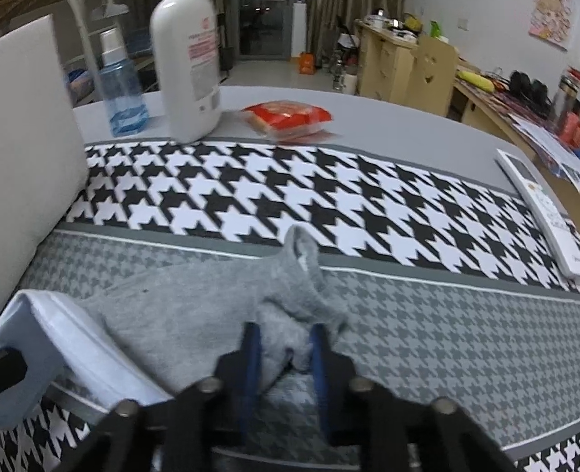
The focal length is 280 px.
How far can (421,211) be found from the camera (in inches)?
7.72

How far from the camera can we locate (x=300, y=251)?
15.4 centimetres

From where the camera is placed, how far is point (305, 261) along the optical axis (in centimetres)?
14.8

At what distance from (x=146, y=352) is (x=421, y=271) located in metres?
0.161

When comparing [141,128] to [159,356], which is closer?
[159,356]

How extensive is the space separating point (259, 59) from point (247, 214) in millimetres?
3911

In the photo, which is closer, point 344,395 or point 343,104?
point 344,395

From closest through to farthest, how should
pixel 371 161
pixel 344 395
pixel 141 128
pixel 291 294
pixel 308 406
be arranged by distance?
1. pixel 344 395
2. pixel 308 406
3. pixel 291 294
4. pixel 371 161
5. pixel 141 128

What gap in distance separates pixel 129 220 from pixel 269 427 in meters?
0.162

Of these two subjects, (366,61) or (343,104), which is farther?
(366,61)

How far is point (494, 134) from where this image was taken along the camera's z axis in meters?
0.522

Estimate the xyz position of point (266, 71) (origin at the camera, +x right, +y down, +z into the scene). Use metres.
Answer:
(-0.263, -1.928, 2.846)

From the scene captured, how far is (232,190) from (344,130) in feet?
0.469

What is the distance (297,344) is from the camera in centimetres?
11.7

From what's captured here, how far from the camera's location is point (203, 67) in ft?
0.672

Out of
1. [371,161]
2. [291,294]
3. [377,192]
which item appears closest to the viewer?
[291,294]

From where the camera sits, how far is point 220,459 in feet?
0.285

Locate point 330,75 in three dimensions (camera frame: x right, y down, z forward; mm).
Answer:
(461, -1848, 2813)

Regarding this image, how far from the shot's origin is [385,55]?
1440mm

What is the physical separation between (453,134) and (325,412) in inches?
14.35

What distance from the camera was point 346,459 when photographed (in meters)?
0.090

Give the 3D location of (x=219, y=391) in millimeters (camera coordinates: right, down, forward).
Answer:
(-21, 45, 71)

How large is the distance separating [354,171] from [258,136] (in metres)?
0.097
